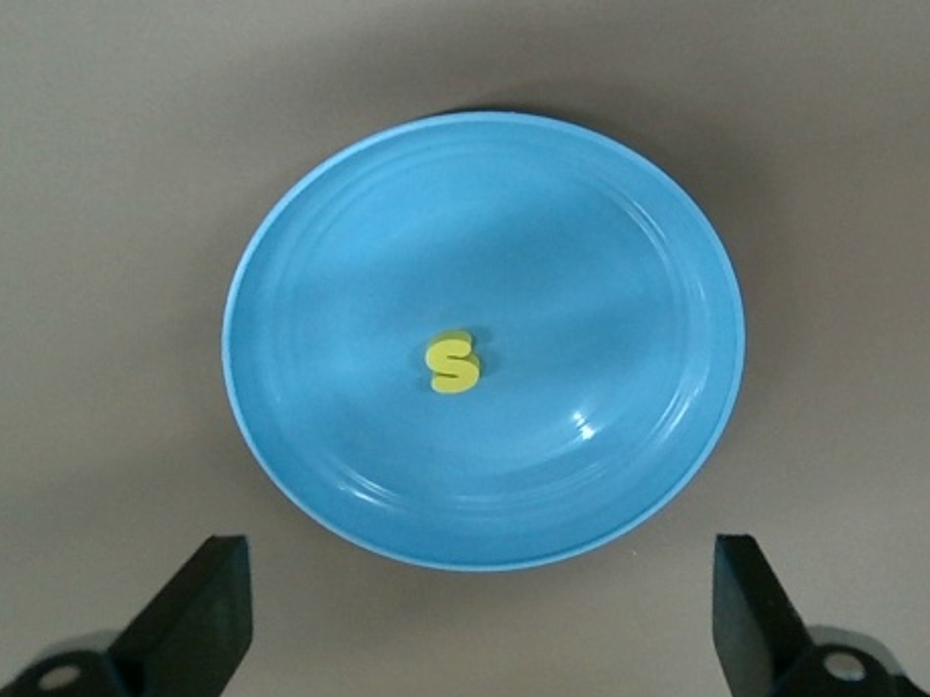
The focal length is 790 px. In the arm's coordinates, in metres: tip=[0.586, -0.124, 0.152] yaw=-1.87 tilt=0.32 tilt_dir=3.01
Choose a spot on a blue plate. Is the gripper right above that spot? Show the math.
Blue plate: pixel (516, 230)
Where the gripper would land: (484, 263)
Gap right in the picture ≈ 0.013 m
Gap up in the picture ≈ 0.013 m
Picture right, in the arm's axes = (cos(yaw), sin(yaw)) = (cos(-1.87), sin(-1.87)) = (-0.295, -0.956)
Picture up, in the arm's axes = (-sin(yaw), cos(yaw)) = (0.956, -0.295)
Move = gap right * picture right + gap up * picture up = 0.013 * (-0.295, -0.956) + 0.013 * (0.956, -0.295) = (0.009, -0.016) m
Target = tip + move = (0.586, -0.124) + (0.009, -0.016) = (0.595, -0.140) m
Length of the move = sqrt(0.009^2 + (-0.016)^2) = 0.018 m
Lined up (within 0.02 m)? 0.018 < 0.02, so yes
